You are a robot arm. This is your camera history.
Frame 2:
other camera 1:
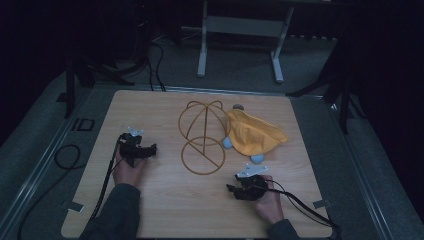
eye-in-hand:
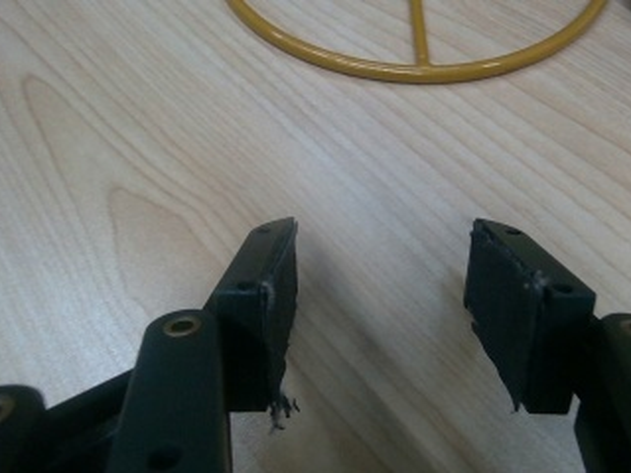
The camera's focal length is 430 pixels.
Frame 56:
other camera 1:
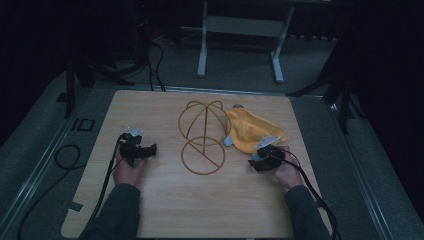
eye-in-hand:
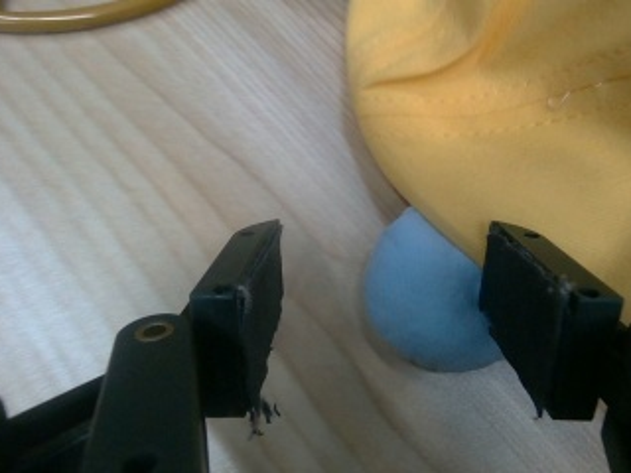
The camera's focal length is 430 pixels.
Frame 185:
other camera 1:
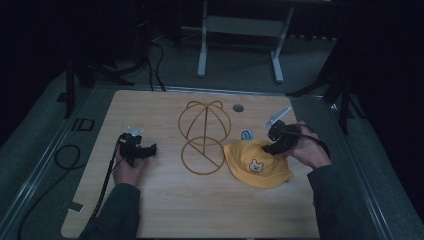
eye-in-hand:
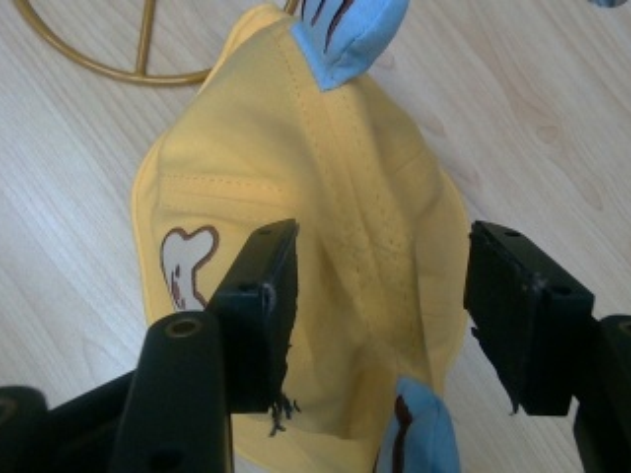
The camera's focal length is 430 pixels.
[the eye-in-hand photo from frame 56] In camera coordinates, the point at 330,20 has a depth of 14.3 cm.
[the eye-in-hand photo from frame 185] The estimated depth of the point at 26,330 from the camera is 21.9 cm.
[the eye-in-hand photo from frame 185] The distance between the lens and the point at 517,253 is 8.2 cm.
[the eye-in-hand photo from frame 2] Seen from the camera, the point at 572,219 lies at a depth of 11.6 cm.
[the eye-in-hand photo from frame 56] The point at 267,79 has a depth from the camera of 13.4 cm.
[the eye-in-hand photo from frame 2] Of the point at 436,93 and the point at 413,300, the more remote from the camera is the point at 436,93.
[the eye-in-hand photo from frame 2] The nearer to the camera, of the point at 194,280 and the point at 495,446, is the point at 495,446.
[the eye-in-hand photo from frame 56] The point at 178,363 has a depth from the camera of 6.0 cm.
